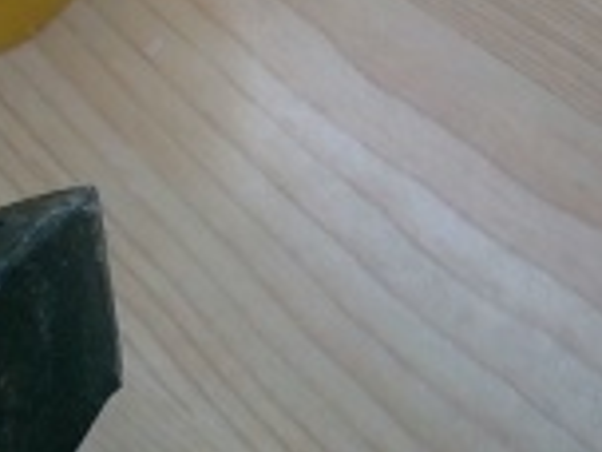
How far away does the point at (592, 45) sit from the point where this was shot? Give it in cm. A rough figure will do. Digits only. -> 16
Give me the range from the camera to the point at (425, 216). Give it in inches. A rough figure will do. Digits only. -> 6
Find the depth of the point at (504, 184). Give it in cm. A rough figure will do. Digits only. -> 15
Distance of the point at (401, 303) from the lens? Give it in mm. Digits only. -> 148
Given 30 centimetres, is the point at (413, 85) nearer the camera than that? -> Yes.
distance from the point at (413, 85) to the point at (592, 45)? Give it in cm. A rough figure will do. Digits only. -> 4
